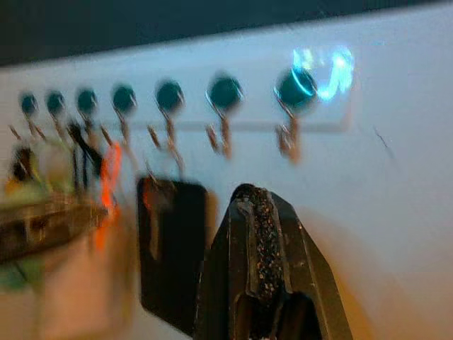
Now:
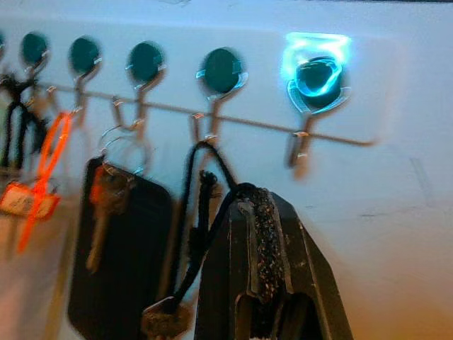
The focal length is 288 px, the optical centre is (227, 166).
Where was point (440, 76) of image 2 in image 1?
[384, 70]
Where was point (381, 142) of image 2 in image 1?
[350, 126]
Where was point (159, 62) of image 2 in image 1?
[177, 94]
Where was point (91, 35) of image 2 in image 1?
[126, 83]
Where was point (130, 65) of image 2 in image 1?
[157, 101]
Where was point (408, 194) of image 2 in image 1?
[377, 162]
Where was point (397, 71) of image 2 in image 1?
[352, 71]
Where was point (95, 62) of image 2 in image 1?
[132, 103]
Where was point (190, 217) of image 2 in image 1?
[218, 206]
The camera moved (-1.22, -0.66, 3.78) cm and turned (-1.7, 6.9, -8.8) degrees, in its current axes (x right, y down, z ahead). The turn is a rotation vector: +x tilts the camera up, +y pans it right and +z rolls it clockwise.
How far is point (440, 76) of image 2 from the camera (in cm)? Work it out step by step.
Match in image 1: (384, 70)
Lens distortion: small
Without the rotation = (384, 70) rotated by (1.7, -6.9, 8.8) degrees = (355, 88)
Disparity in x = 355 - 440 = -85 px
Pixels from centre = 355 - 227 = 128 px
Depth = (focal length * move right - pixels from centre * move ahead) / disparity = (288 * (-1.22) - 128 * 3.78) / (-85) = (-351.36 - 483.84) / (-85) = -835.2 / (-85) = 9.8 cm
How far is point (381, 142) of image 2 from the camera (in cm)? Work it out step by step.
Match in image 1: (350, 126)
Lens distortion: small
Without the rotation = (350, 126) rotated by (1.7, -6.9, 8.8) degrees = (316, 135)
Disparity in x = 316 - 381 = -65 px
Pixels from centre = 316 - 227 = 89 px
Depth = (focal length * move right - pixels from centre * move ahead) / disparity = (288 * (-1.22) - 89 * 3.78) / (-65) = (-351.36 - 336.42) / (-65) = -687.78 / (-65) = 10.6 cm
